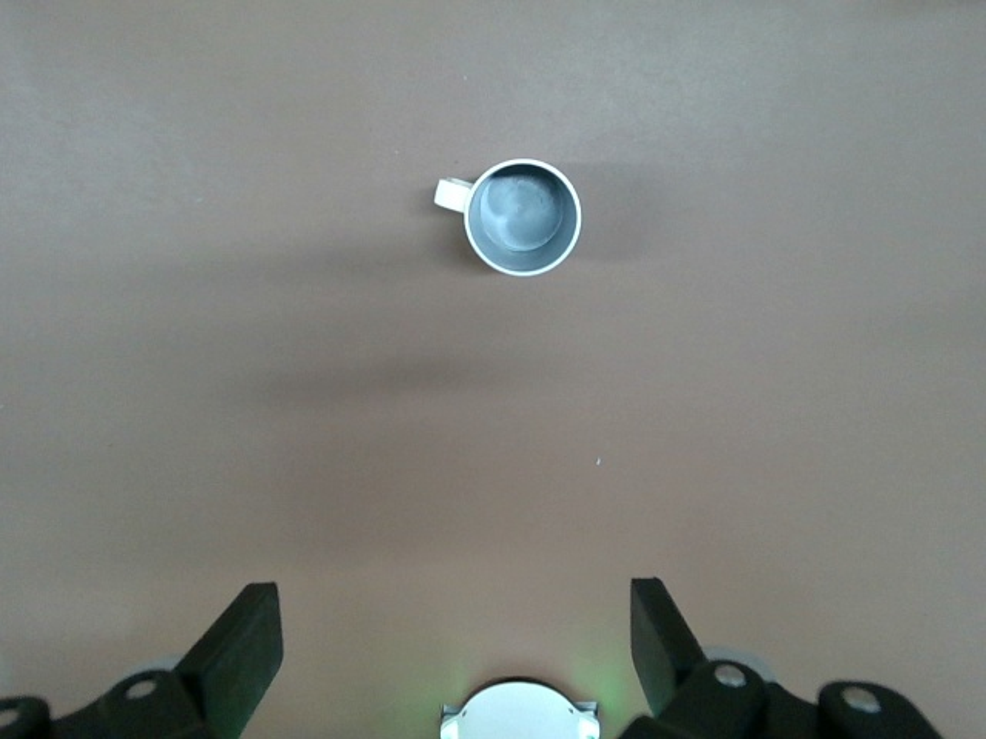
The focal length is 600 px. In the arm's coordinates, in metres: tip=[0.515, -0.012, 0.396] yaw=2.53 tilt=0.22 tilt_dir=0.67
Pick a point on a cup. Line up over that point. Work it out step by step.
Cup: at (521, 208)
Where the gripper would land: (507, 295)
Offset right in the image ≈ 0.013 m
Offset up in the image ≈ 0.077 m
Image right, in the arm's axes = (cos(yaw), sin(yaw)) = (cos(2.53), sin(2.53)) = (-0.819, 0.574)
Image up, in the arm's axes = (-sin(yaw), cos(yaw)) = (-0.574, -0.819)
Move = offset right × image right + offset up × image up = 0.013 × (-0.819, 0.574) + 0.077 × (-0.574, -0.819) = (-0.055, -0.056) m
Target = tip + move = (0.515, -0.012) + (-0.055, -0.056) = (0.460, -0.068) m
Distance to move = √((-0.055)² + (-0.056)²) = 0.078 m
Lined up before moving (within 0.02 m)? 0.078 ≥ 0.02, so no
